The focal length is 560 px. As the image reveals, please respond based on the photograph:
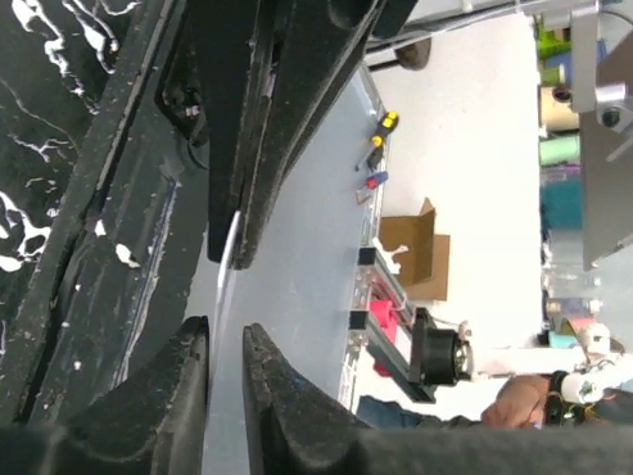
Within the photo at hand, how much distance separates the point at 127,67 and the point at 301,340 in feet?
1.276

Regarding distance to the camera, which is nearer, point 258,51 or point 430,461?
point 430,461

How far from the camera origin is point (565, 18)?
788 mm

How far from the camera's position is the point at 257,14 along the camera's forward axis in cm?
11.6

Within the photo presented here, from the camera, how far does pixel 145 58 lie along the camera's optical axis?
0.439 meters

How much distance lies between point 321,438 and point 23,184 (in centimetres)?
31.5

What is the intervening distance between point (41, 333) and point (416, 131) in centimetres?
261.6

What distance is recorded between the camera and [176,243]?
0.460 m

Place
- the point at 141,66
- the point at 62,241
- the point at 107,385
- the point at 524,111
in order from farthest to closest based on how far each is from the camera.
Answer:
the point at 524,111 > the point at 141,66 > the point at 107,385 > the point at 62,241

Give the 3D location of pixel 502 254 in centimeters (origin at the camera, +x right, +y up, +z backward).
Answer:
(77.8, -7.7, -250.5)

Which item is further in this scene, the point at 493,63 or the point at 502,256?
the point at 493,63

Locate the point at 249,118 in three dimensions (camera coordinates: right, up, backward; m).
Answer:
(-0.016, 0.028, -0.132)

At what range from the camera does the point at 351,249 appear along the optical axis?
2.821 ft

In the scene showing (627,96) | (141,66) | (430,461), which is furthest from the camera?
(627,96)

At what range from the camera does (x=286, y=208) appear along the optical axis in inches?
26.17

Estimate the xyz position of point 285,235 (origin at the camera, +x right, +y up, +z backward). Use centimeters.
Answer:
(-3.9, 0.2, -66.0)

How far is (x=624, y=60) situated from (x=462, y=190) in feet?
5.418

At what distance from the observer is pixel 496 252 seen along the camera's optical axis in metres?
2.517

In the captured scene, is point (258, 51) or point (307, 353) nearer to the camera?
point (258, 51)

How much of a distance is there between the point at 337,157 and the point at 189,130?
0.374 m

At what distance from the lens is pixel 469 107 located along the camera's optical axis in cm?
277.2

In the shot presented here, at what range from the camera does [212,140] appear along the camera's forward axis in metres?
0.135

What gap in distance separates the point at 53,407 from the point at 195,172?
0.242 metres
